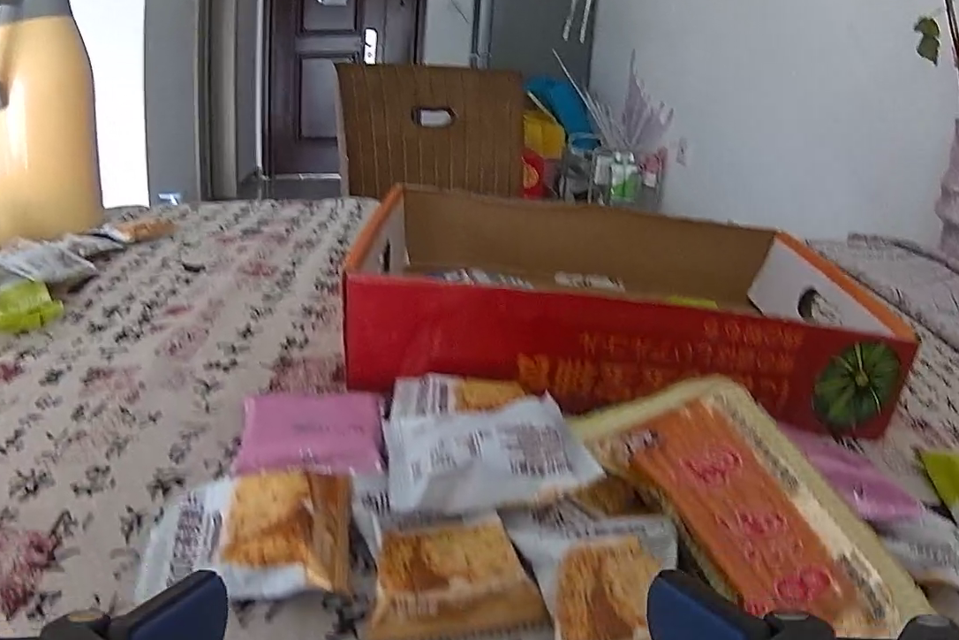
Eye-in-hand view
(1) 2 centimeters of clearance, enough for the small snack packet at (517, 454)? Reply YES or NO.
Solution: NO
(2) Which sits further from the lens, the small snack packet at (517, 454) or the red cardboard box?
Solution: red cardboard box
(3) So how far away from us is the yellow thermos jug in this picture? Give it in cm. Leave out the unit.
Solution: 49
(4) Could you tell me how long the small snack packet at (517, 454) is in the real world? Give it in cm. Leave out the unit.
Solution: 7
